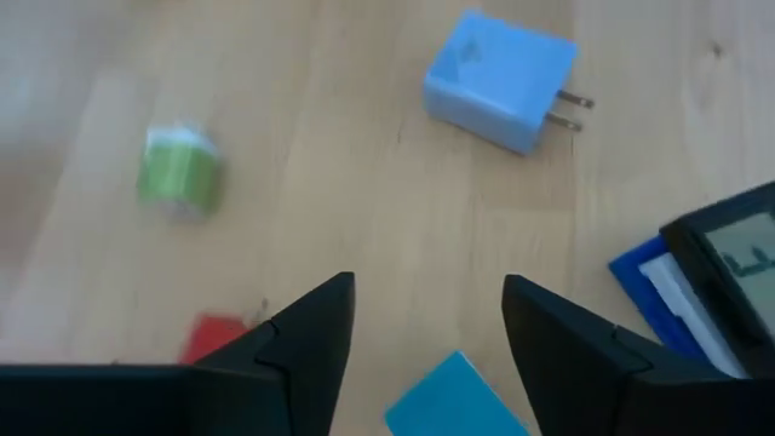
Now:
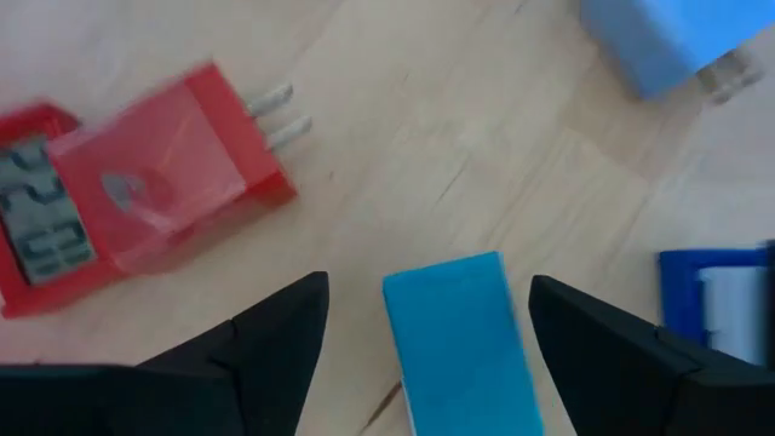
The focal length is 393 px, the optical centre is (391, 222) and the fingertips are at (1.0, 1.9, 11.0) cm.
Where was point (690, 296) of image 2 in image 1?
[647, 292]
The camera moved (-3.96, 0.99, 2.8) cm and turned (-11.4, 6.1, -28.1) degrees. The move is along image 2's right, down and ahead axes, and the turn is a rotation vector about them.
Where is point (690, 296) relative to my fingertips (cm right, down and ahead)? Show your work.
In image 1: (647, 292)
Lens distortion: small
Without the rotation = (647, 292) rotated by (11.4, -6.1, 28.1) degrees = (545, 306)
Parallax in x = 545 - 690 = -145 px
Pixels from centre = 545 - 391 = 154 px
Depth = (focal length * move right - pixels from centre * move ahead) / parallax = (393 * (-3.96) - 154 * 2.8) / (-145) = (-1556.28 - 431.2) / (-145) = -1987.48 / (-145) = 13.7 cm
Right of the camera: about 10.6 cm
Down from the camera: about 2.6 cm
From the fingertips = (right, down, depth) - fingertips = (10.6, 2.6, 13.7) - (1.0, 1.9, 11.0) = (9.6, 0.7, 2.7) cm
Is that point where the fingertips would close? no
